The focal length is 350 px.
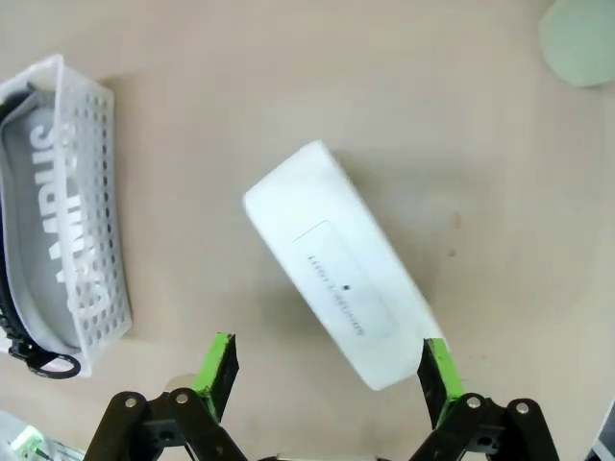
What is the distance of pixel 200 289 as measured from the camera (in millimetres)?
247

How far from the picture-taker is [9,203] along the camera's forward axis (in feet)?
0.518

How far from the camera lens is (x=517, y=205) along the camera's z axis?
21.0cm

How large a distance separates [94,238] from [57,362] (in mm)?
92

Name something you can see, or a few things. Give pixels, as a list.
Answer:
- pale green cup (581, 38)

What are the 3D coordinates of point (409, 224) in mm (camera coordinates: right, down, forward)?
(66, -9, 221)

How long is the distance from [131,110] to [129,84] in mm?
23

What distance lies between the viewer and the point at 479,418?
0.282 ft

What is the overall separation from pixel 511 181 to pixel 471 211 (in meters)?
0.037

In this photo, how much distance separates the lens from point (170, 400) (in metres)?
0.096

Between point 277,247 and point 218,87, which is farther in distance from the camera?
point 218,87

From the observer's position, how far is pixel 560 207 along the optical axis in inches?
8.09

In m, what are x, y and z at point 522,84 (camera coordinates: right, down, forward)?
(0.149, -0.107, 0.195)

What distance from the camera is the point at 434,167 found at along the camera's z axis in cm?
21.3

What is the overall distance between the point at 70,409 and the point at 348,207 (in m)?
0.384

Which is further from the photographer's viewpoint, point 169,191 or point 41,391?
point 41,391

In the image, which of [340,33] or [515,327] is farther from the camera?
[515,327]

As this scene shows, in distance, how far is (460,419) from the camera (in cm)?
8.6
